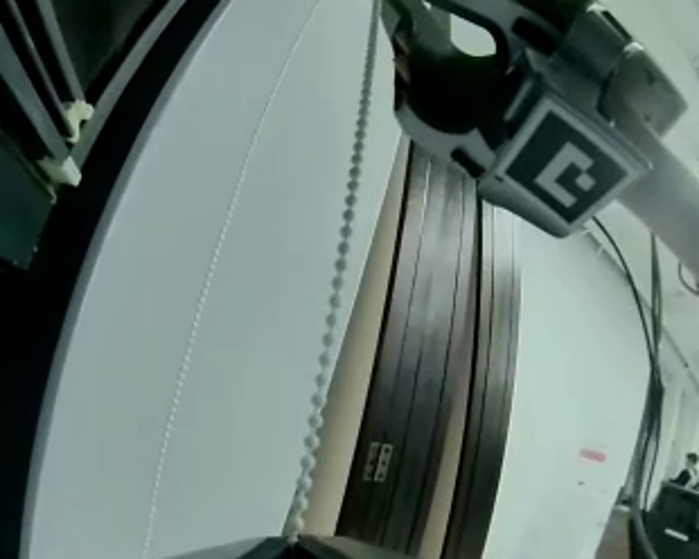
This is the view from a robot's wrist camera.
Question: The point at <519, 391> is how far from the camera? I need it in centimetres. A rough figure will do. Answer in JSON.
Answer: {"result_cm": 212}

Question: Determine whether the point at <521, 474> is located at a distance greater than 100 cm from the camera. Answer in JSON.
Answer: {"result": true}

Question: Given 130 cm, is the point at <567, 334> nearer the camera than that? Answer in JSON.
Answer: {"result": false}

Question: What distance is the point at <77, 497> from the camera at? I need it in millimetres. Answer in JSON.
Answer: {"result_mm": 200}

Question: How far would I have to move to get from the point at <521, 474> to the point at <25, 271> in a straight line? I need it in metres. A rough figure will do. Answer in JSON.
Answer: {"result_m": 2.73}

